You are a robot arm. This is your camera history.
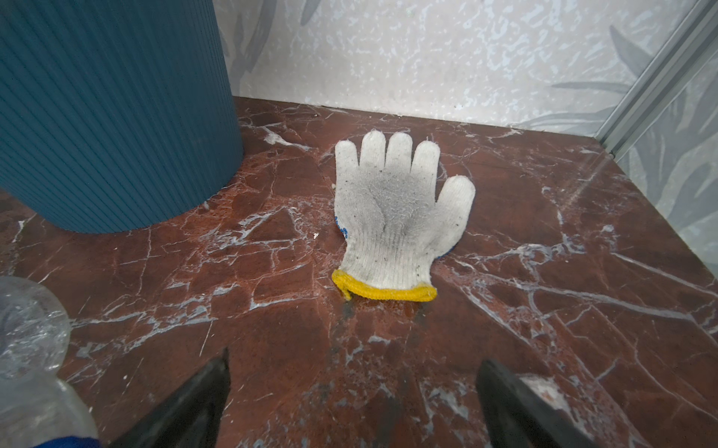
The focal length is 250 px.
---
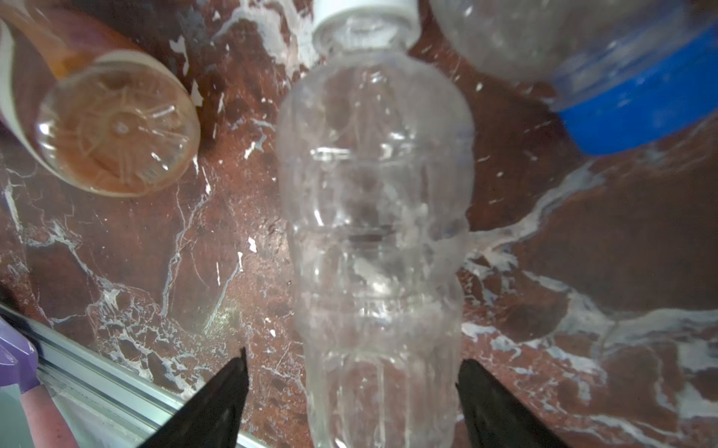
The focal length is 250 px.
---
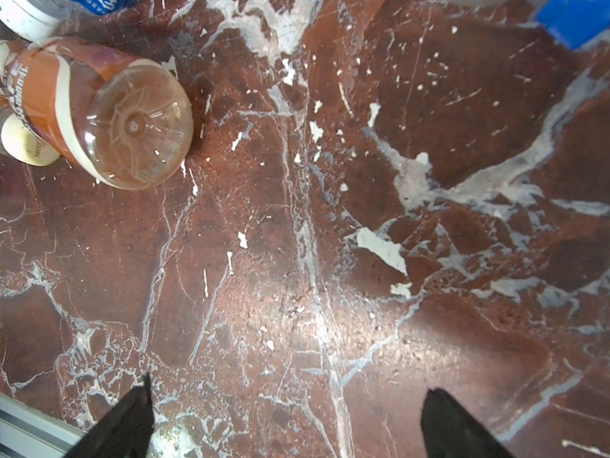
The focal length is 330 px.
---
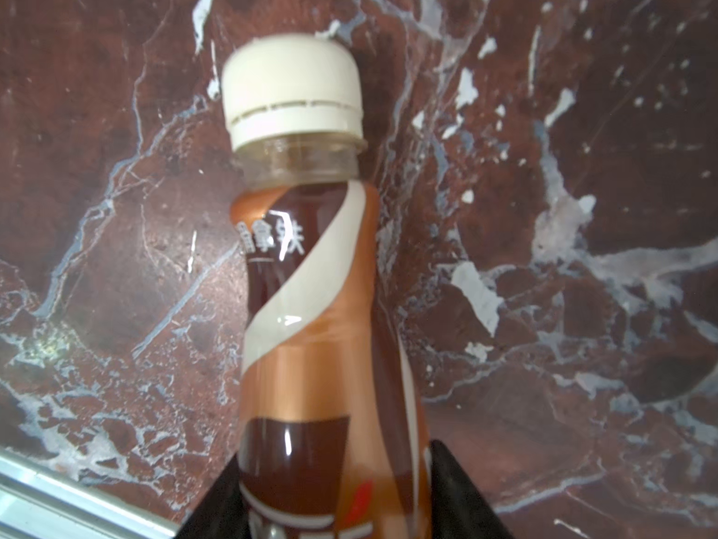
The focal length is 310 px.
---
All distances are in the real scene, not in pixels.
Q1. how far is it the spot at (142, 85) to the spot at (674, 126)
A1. 6.4in.

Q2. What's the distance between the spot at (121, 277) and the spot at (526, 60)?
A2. 6.0in.

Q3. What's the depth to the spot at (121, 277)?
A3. 4.4in.

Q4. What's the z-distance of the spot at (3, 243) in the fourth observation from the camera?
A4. 4.4in.

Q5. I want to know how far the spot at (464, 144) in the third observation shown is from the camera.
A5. 5.7in.

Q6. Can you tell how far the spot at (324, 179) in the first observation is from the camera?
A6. 11.0in.

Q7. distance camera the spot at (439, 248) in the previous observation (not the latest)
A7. 6.0in.

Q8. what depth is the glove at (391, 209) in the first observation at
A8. 9.5in.

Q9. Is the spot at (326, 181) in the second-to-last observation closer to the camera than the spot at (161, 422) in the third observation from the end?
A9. Yes.

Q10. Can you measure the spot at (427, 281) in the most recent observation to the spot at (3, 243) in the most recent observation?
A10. 6.3in.

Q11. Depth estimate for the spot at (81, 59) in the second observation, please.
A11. 3.3in.

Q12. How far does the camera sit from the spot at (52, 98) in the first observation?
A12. 5.7in.

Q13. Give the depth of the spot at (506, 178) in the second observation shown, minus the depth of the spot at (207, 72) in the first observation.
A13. -4.0in.

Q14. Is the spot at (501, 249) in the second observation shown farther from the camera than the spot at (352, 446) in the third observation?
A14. No.

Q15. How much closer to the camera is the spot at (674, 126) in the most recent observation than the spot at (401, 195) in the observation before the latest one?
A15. 2.2in.

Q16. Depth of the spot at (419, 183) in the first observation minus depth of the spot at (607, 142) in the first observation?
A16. -3.8in.

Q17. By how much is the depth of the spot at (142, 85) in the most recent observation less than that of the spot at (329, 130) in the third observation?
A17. 2.5in.

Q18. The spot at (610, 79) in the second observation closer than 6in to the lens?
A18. Yes.

